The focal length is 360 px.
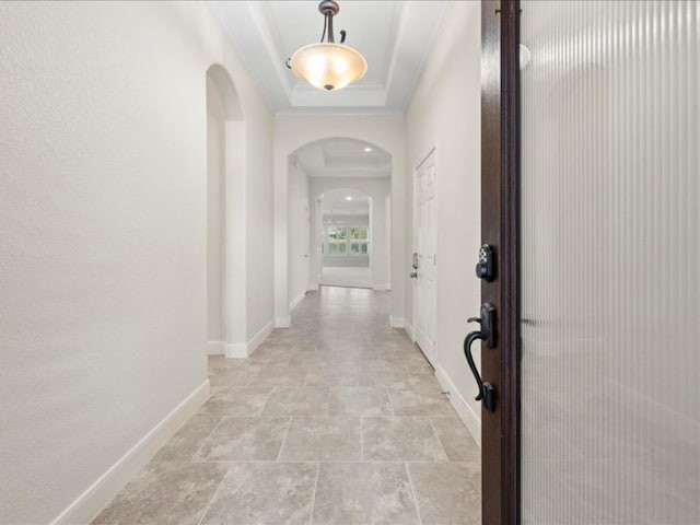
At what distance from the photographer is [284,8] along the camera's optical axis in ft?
10.4

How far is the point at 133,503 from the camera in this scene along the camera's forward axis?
1646 mm

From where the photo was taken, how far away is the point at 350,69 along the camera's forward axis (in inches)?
107

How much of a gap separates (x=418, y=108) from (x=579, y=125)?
3740 mm

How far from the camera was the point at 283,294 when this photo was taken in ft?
17.5

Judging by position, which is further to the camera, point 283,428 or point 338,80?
point 338,80

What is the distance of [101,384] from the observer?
161 cm

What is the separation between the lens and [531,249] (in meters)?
0.79

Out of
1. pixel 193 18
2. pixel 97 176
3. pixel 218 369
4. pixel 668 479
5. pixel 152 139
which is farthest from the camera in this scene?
pixel 218 369

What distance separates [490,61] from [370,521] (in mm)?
1764

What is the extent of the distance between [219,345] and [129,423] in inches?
84.6

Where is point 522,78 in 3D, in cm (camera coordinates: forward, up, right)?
(80, 41, 39)

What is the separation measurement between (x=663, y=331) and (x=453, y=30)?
9.50ft

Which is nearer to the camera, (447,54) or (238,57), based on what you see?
(447,54)

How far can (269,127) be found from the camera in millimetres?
4809

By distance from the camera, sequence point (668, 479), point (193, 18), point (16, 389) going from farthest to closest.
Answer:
point (193, 18)
point (16, 389)
point (668, 479)

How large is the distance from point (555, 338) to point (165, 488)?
193 centimetres

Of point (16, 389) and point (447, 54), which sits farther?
point (447, 54)

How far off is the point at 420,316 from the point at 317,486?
2.61 meters

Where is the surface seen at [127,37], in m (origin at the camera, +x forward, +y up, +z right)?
(1.81, 1.14, -1.13)

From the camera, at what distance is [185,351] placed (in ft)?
7.92

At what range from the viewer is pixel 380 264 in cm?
970

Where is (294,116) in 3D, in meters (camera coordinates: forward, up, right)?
(5.03, 2.06, -0.78)
